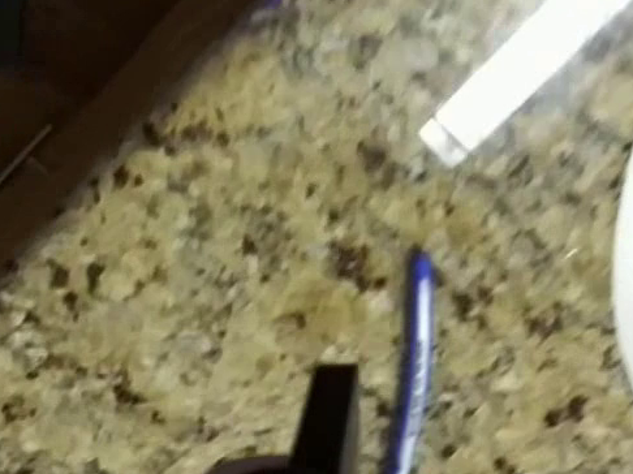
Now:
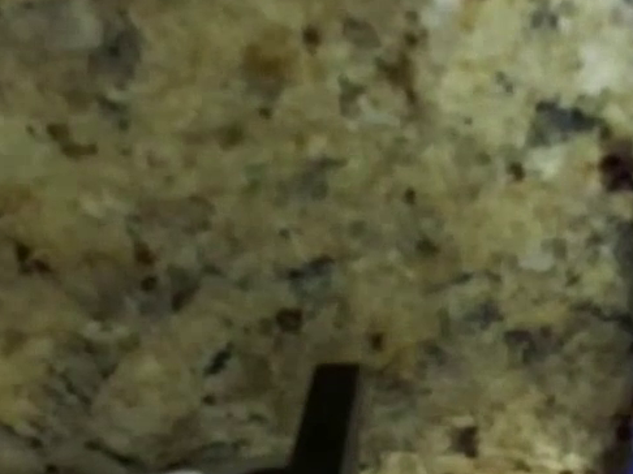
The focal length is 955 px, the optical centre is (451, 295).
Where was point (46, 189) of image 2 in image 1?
[171, 393]
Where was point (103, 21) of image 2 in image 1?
[210, 343]
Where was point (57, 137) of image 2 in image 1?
[181, 377]
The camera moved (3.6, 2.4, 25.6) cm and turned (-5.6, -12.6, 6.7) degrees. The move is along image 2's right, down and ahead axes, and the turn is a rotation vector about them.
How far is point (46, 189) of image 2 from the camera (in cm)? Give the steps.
Same point in image 1: (171, 393)
Lens distortion: small
With the camera's turn undone = (171, 393) rotated by (5.6, 12.6, -6.7) degrees = (397, 316)
Disparity in x = 397 - 46 = 351 px
Pixels from centre = 397 - 451 = -54 px
Depth = (focal length * move right - pixels from centre * move ahead) / disparity = (955 * 3.6 - (-54) * 25.6) / 351 = (3438 - (-1382.4)) / 351 = 4820.4 / 351 = 13.7 cm
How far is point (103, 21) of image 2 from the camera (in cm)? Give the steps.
Same point in image 1: (210, 343)
Lens distortion: small
With the camera's turn undone = (210, 343) rotated by (5.6, 12.6, -6.7) degrees = (426, 264)
Disparity in x = 426 - 103 = 323 px
Pixels from centre = 426 - 451 = -25 px
Depth = (focal length * move right - pixels from centre * move ahead) / disparity = (955 * 3.6 - (-25) * 25.6) / 323 = (3438 - (-640)) / 323 = 4078 / 323 = 12.6 cm
